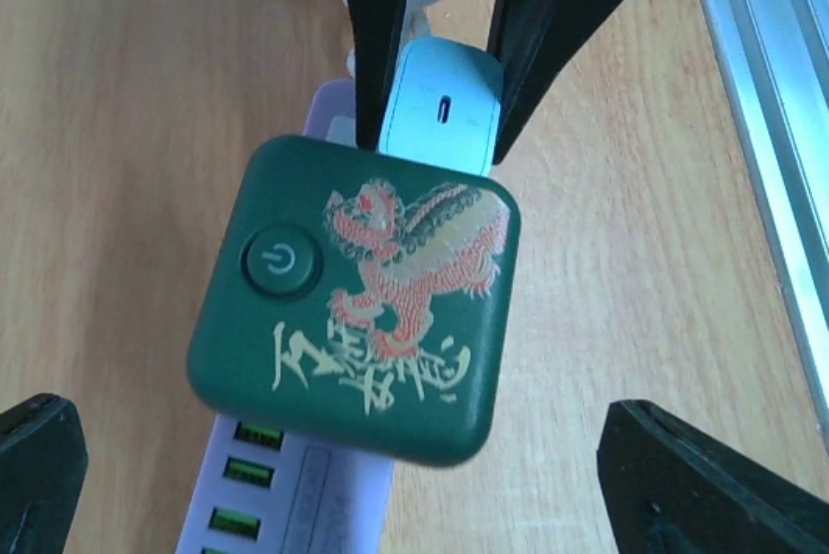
When adding a border on one side to centre the lilac power strip seen at column 281, row 520, which side gets the border, left or right?
left
If the photo is revealed on screen with a downward wipe, which of the lilac power strip seen at column 281, row 520 or the green dragon-printed block seen at column 359, row 298 shows up first?
the green dragon-printed block
If the picture were mirrored top-to-bottom, would the green dragon-printed block seen at column 359, row 298 then sit nearer the top edge than the lilac power strip seen at column 281, row 520?
no
